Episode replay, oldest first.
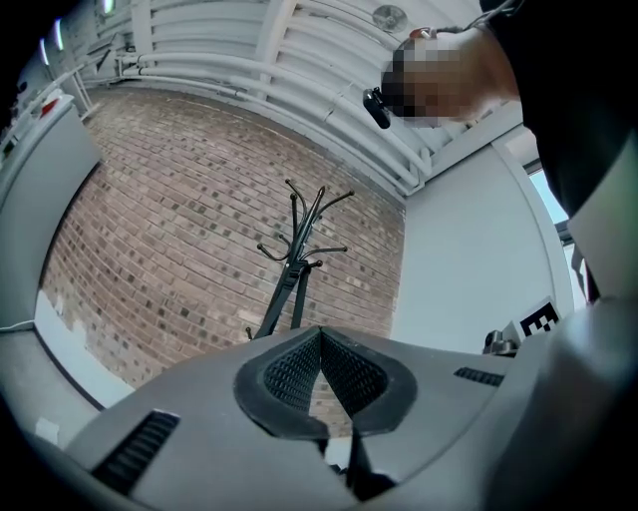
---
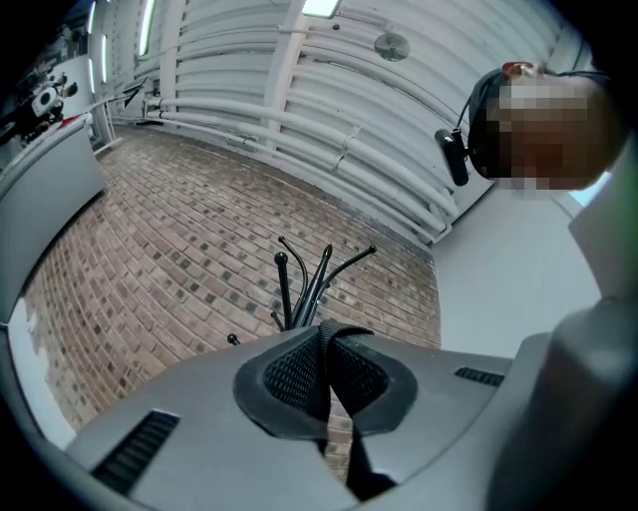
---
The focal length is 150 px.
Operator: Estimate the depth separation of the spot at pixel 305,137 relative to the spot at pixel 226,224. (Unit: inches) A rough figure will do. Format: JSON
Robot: {"estimate_in": 18}
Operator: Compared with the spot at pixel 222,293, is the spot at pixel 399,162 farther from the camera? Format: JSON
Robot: {"estimate": true}
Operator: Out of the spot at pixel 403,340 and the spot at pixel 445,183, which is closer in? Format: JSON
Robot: {"estimate": "spot at pixel 403,340"}
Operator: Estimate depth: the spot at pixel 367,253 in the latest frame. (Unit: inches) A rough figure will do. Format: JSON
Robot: {"estimate_in": 15}
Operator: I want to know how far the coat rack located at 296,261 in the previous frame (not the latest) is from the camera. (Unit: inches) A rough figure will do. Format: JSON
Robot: {"estimate_in": 21}
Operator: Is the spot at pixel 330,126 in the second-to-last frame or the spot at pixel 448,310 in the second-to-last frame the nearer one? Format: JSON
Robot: {"estimate": "spot at pixel 448,310 in the second-to-last frame"}
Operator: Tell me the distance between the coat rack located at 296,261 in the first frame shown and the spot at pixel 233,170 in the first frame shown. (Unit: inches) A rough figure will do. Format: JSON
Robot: {"estimate_in": 31}
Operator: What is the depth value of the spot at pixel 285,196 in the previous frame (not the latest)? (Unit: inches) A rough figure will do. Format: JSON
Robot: {"estimate_in": 37}
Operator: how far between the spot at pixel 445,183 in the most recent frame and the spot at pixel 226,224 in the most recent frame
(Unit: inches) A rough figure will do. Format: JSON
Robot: {"estimate_in": 70}
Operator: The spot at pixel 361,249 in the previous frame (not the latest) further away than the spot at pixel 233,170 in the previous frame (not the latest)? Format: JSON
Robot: {"estimate": true}
